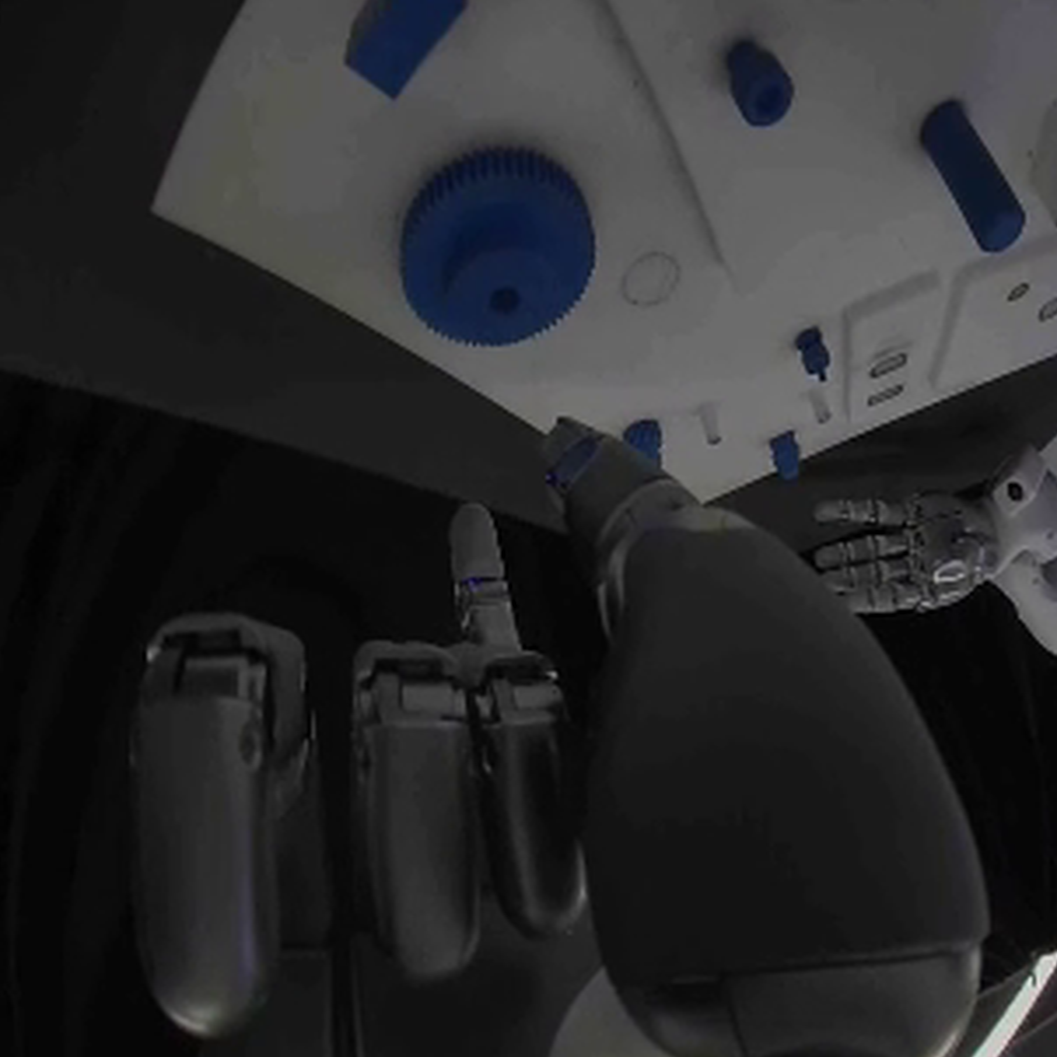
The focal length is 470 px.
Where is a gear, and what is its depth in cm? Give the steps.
Pixel: (495, 239)
Edge pixels: (497, 148), (497, 344)
Apparent size = 344 − 148 = 196 px
Physical size ≈ 5.0 cm
Depth = focal length × physical size / apparent size = 470 × 5.0 / 196 = 12.0 cm
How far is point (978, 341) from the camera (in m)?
0.22
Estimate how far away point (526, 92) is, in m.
0.09
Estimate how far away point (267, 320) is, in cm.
13.1
